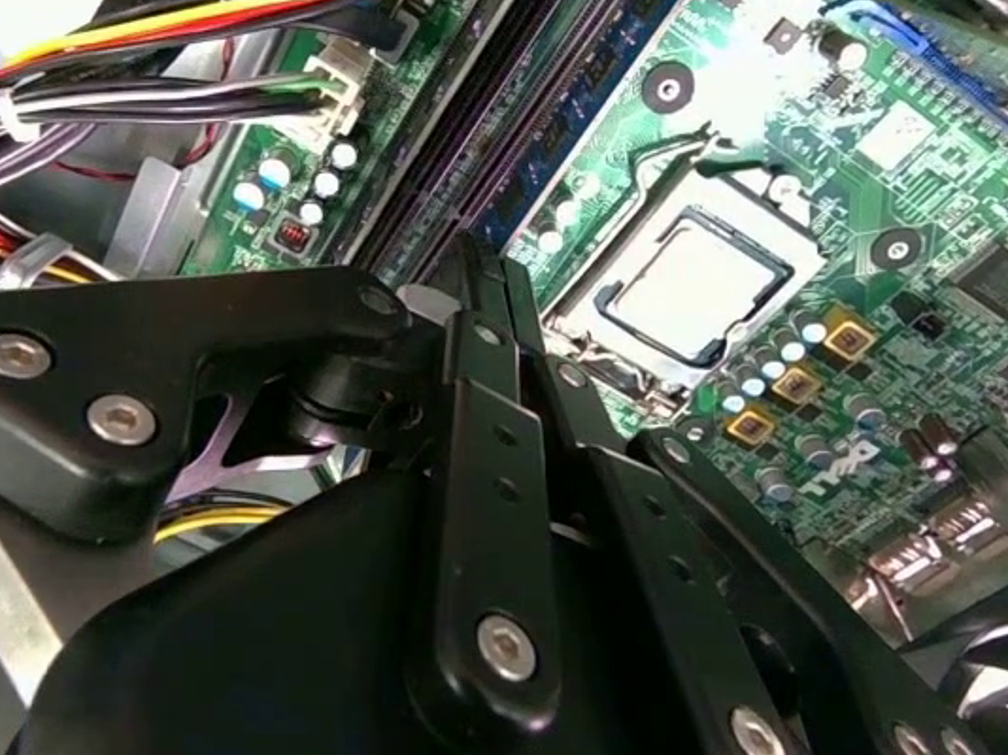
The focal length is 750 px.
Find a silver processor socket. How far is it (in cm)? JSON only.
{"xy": [716, 248], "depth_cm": 18.9}
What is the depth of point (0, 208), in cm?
22.0
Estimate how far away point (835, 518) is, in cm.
24.3
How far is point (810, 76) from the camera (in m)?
0.17
